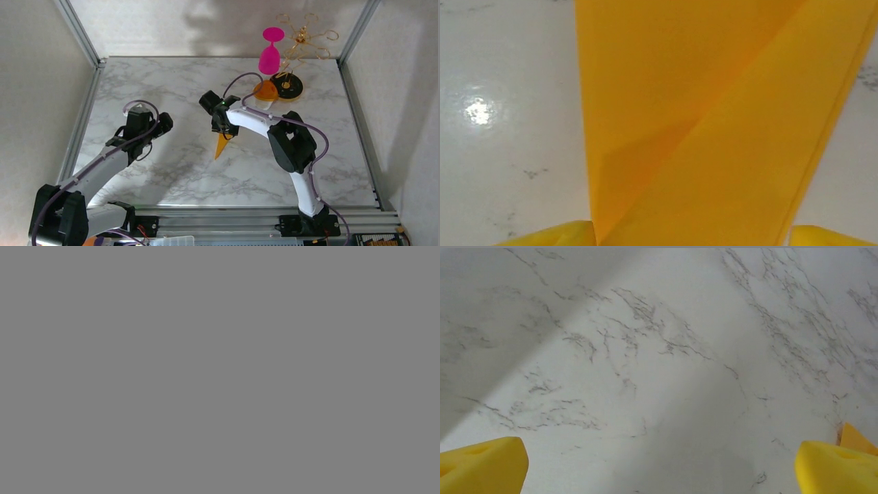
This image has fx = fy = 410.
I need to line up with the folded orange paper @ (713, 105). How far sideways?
right by 0.2 inches
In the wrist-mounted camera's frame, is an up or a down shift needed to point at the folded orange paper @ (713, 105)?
up
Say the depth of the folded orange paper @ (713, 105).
4.4 inches
